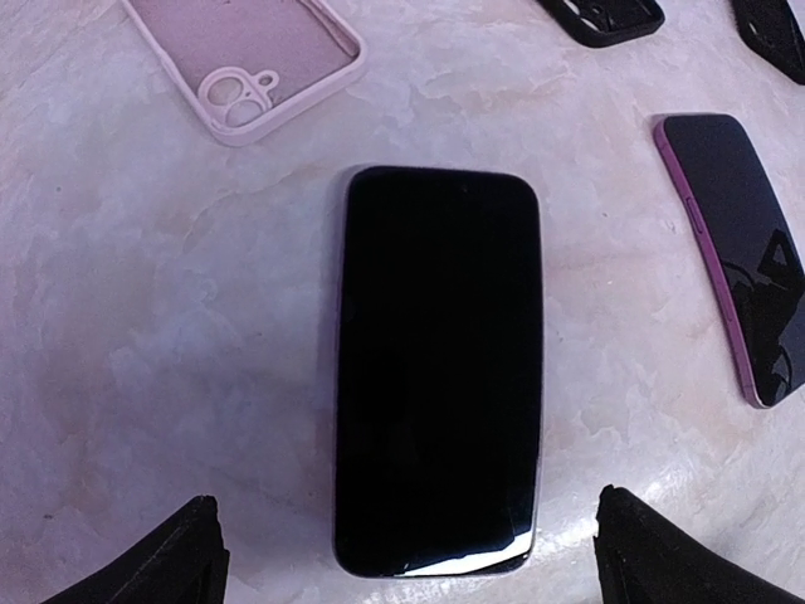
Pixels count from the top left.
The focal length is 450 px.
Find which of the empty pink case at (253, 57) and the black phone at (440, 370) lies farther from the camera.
Comparing the empty pink case at (253, 57) with the black phone at (440, 370), the object at greater depth is the empty pink case.

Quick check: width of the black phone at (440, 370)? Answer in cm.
The breadth of the black phone at (440, 370) is about 7.0 cm.

